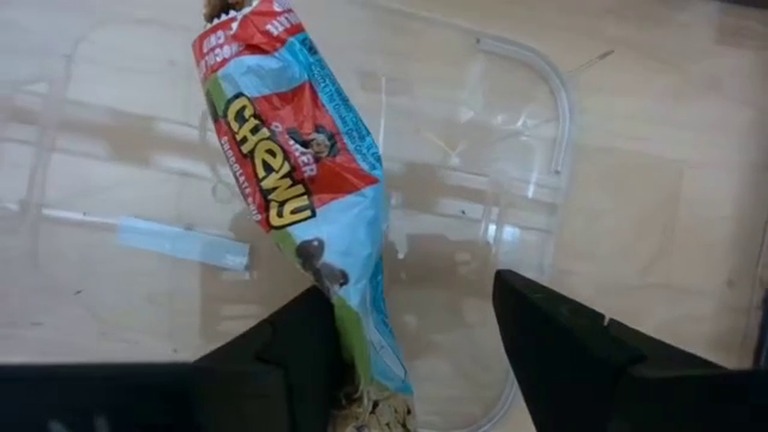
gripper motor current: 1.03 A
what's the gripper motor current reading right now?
the gripper motor current is reading 1.03 A.
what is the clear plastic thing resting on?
it's resting on a light wood-look surface.
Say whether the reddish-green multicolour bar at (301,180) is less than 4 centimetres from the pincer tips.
Nope.
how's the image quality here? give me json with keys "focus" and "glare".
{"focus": "a bit soft", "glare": "some reflections on the clear plastic"}
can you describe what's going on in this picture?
a chewy granola bar wrapper, mostly red, light blue and green, sits between the dark jaws of a gripper. behind it is a clear plastic container or lid with a strip of pale blue tape on it, all over a light wood-look surface. something brown and crumbly-looking shows at both ends of the wrapper.
